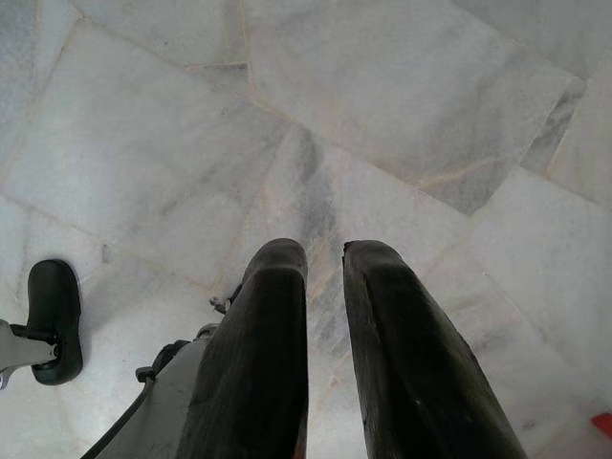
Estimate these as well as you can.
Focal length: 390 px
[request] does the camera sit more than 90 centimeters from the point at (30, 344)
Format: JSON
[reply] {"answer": false}
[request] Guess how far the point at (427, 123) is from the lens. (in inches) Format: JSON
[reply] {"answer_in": 26.3}
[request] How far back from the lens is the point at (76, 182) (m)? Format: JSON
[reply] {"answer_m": 0.612}
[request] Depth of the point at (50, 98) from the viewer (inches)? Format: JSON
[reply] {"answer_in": 23.9}
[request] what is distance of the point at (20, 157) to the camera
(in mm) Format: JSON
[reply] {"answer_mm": 603}
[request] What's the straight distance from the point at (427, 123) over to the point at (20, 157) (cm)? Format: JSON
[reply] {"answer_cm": 66.6}
